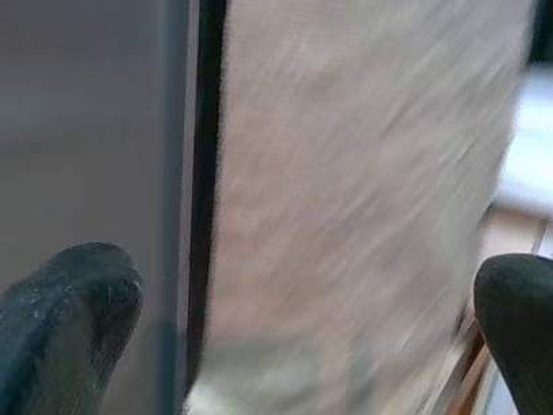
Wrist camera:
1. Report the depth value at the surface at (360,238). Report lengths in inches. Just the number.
8.3
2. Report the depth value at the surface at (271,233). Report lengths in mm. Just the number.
178
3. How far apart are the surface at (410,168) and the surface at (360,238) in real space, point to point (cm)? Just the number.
4.3
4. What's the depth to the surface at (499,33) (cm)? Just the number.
29.7
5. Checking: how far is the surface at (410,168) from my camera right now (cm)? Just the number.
23.2
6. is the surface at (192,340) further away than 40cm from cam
Nope.
